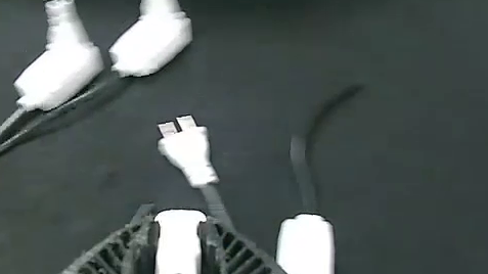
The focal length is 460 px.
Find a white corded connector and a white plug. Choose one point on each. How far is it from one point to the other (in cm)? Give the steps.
White corded connector: at (160, 34), depth ≈ 32.7 cm
White plug: at (69, 63), depth ≈ 31.8 cm
Gap in the image plane ≈ 6.5 cm
Depth gap = 32.7 - 31.8 = 0.9 cm
Distance = √(gap in the image plane² + depth gap²) = √(6.5² + 0.9²) = 6.6 cm
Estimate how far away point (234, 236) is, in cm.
12.2
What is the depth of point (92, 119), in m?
0.31
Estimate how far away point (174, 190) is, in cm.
26.7
